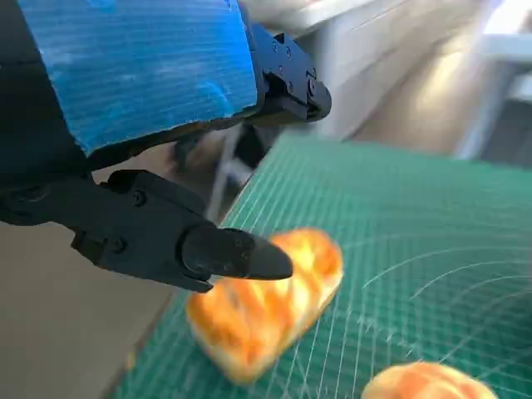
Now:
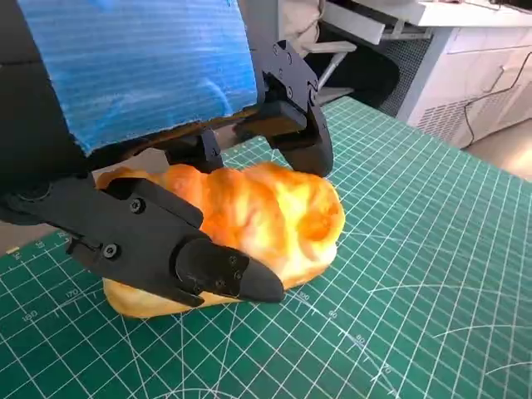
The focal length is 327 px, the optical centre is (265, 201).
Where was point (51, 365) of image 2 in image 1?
out of view
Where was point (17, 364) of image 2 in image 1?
out of view
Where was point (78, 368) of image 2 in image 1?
out of view
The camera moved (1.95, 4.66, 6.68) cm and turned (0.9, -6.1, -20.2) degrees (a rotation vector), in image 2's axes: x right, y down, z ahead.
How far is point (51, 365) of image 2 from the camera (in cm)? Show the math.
In image 1: out of view, so can't triangulate
Depth by eye: about 11.2 cm
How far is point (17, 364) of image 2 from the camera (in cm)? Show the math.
In image 1: out of view, so can't triangulate
Depth by eye: about 11.0 cm
